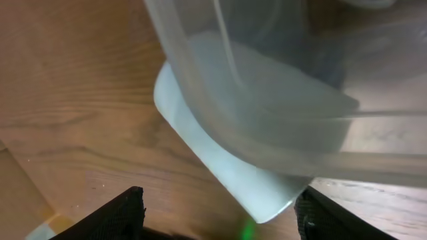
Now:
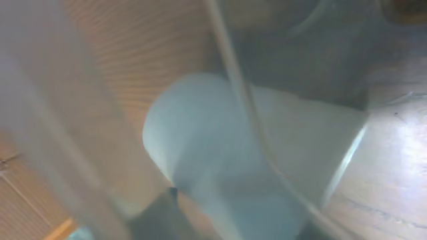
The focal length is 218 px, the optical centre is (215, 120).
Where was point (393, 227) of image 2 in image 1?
[328, 190]
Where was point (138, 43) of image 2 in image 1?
[123, 50]
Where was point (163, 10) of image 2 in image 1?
[149, 23]
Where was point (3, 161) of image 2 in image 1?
out of view
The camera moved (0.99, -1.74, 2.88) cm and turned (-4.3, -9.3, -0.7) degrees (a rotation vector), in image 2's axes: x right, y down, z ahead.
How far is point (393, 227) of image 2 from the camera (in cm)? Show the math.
Match in image 1: (328, 190)
Lens distortion: small
With the camera's turn undone = (328, 190) rotated by (4.3, 9.3, 0.7) degrees = (373, 180)
Parallax in y = 180 − 227 = -47 px
Pixels from centre = 180 − 120 = 60 px
Depth = (focal length × move down − pixels from centre × move ahead) ÷ parallax = (218 × (-1.74) − 60 × 2.88) ÷ (-47) = (-379.32 − 172.8) ÷ (-47) = -552.12 ÷ (-47) = 11.7 cm
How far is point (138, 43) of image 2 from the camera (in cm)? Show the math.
Match in image 1: (123, 50)
Lens distortion: small
With the camera's turn undone = (123, 50) rotated by (4.3, 9.3, 0.7) degrees = (161, 35)
Parallax in x = 161 − 138 = 23 px
Pixels from centre = 161 − 215 = -54 px
Depth = (focal length × move right − pixels from centre × move ahead) ÷ parallax = (218 × 0.99 − (-54) × 2.88) ÷ 23 = (215.82 − (-155.52)) ÷ 23 = 371.34 ÷ 23 = 16.1 cm
